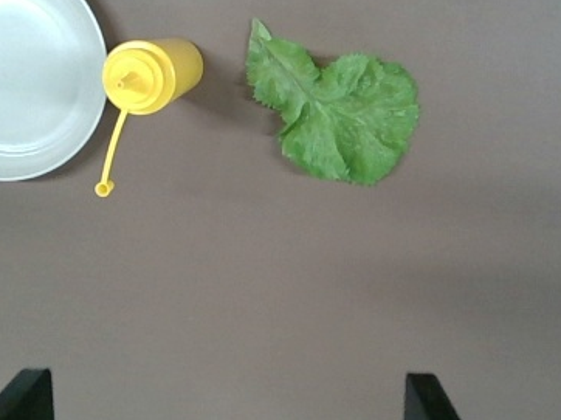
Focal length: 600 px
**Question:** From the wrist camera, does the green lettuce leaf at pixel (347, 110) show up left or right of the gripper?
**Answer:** right

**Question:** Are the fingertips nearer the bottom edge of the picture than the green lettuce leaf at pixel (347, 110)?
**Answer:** Yes.

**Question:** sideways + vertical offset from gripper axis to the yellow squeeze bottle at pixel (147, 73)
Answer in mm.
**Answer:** Move the gripper 65 millimetres left and 94 millimetres up.

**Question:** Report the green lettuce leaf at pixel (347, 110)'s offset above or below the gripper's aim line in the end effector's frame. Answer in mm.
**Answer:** The up/down move of the end effector in its own frame that lines it up with the green lettuce leaf at pixel (347, 110) is 68 millimetres up.

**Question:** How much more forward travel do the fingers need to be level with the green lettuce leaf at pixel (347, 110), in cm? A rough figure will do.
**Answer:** About 36 centimetres.

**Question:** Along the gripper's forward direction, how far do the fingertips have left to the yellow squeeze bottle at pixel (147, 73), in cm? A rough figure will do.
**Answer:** 22 centimetres forward.

